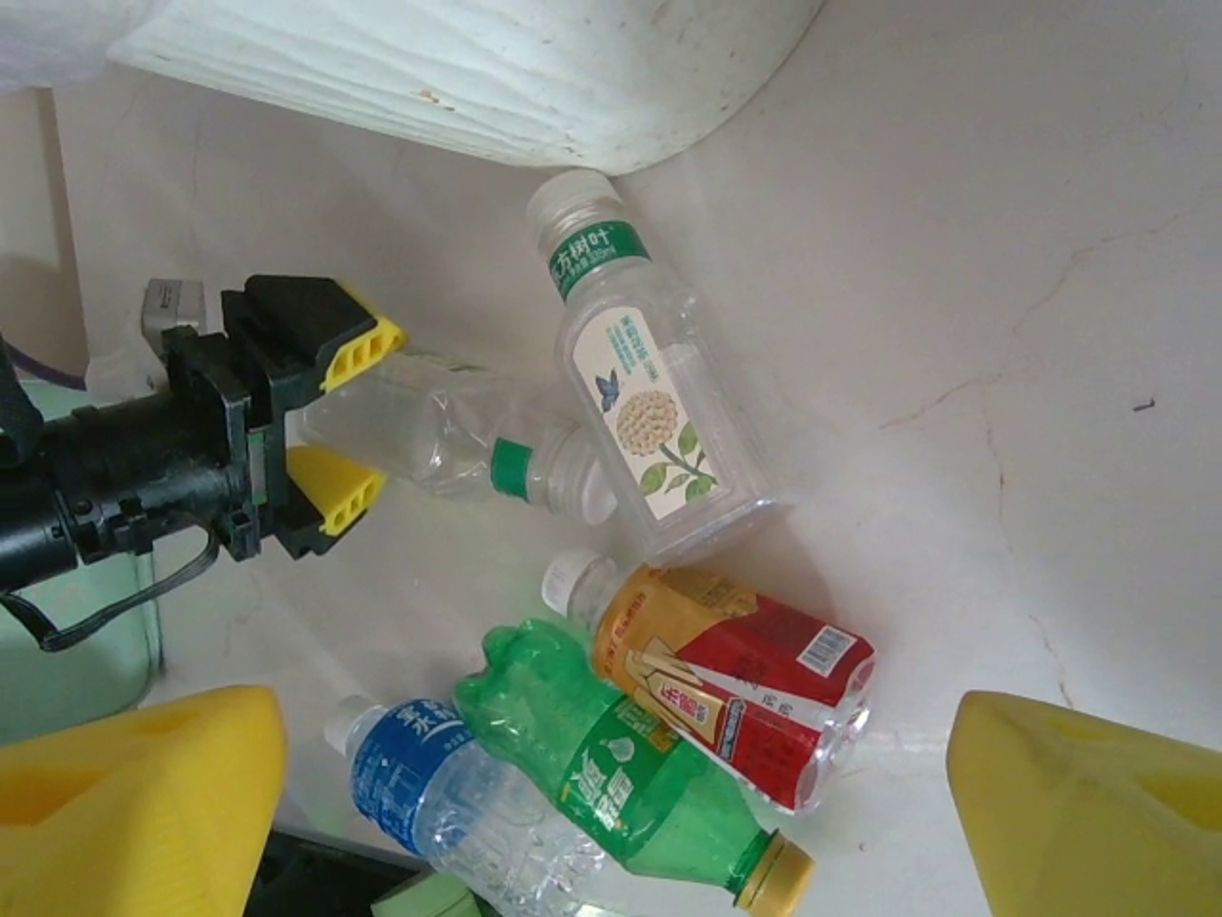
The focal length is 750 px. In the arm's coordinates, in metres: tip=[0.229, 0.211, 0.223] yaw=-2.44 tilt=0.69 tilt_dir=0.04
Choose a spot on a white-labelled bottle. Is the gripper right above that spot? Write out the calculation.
White-labelled bottle: at (650, 392)
Where the gripper would land: (932, 521)
Offset right in the picture ~ -0.083 m
Offset up in the picture ~ 0.045 m
Picture right, in the arm's axes = (cos(yaw), sin(yaw)) = (cos(-2.44), sin(-2.44)) = (-0.764, -0.645)
Picture up, in the arm's axes = (-sin(yaw), cos(yaw)) = (0.645, -0.764)
Move = offset right * picture right + offset up * picture up = -0.083 * (-0.764, -0.645) + 0.045 * (0.645, -0.764) = (0.092, 0.019) m
New position = tip + move = (0.229, 0.211) + (0.092, 0.019) = (0.321, 0.230) m
Distance to move = sqrt(0.092**2 + 0.019**2) = 0.094 m
Lined up (within 0.02 m)? 0.094 >= 0.02, so no
